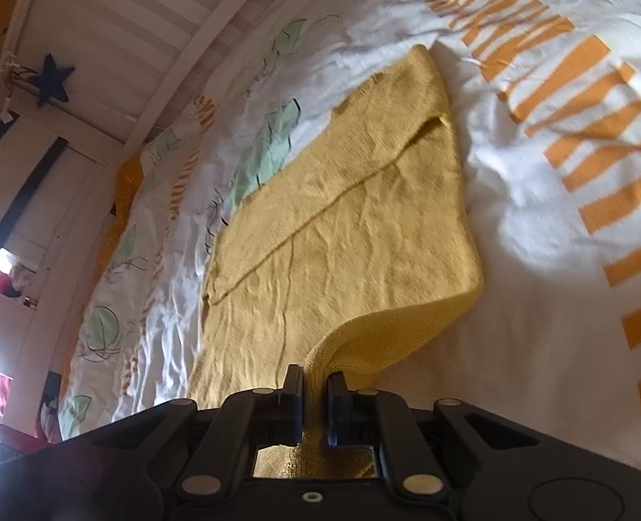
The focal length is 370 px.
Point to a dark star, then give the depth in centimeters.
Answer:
(52, 79), 113.5 centimeters

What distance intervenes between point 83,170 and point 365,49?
4.380 ft

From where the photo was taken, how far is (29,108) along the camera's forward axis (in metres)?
1.17

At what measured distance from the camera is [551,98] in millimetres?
204

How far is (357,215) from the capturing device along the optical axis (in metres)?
0.32

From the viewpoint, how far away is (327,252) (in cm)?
32.9

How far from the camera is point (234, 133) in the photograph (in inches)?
34.23

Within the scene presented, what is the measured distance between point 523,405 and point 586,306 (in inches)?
2.16

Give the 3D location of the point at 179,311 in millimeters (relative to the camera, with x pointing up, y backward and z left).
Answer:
(-81, -584, 231)

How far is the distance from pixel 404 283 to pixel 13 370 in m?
1.20

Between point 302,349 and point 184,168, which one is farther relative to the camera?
point 184,168

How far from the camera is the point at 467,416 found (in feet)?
0.26

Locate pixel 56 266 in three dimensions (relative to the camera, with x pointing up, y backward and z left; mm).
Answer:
(-5, -1083, 924)

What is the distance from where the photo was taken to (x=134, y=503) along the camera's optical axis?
0.147 ft

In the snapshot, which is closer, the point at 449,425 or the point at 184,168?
the point at 449,425

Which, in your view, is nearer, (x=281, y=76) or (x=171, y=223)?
(x=281, y=76)

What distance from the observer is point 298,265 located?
35.5cm

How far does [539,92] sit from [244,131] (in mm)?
684
